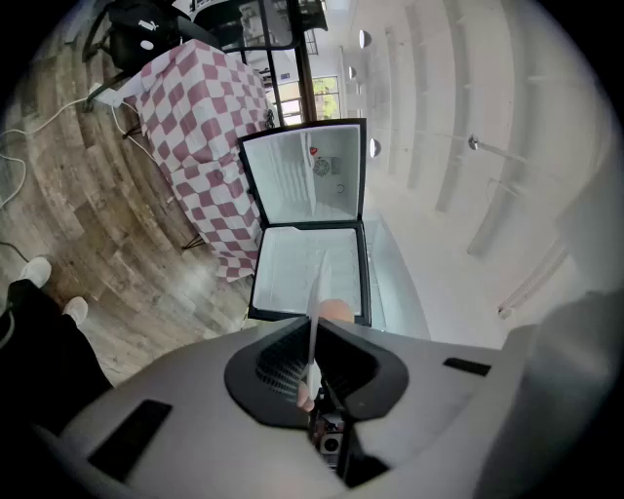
Between the surface at (x=403, y=167) and the surface at (x=227, y=157), the one more in the foreground is the surface at (x=227, y=157).
Of the surface at (x=231, y=251) and the surface at (x=206, y=262), the one with the larger depth is the surface at (x=206, y=262).
From the viewpoint of this photo, the surface at (x=356, y=243) is 59.6 cm away.
The direct distance between the surface at (x=227, y=157) and the surface at (x=206, y=262) works out to 114.2 cm.
Of the surface at (x=366, y=304) and the surface at (x=274, y=225), the one in front from the camera's view is the surface at (x=366, y=304).
A straight line from the surface at (x=366, y=304) to the surface at (x=231, y=251) would be 72.4 cm long.
The real-world distance between the surface at (x=274, y=225) and the surface at (x=403, y=167) is approximately 374.1 cm.
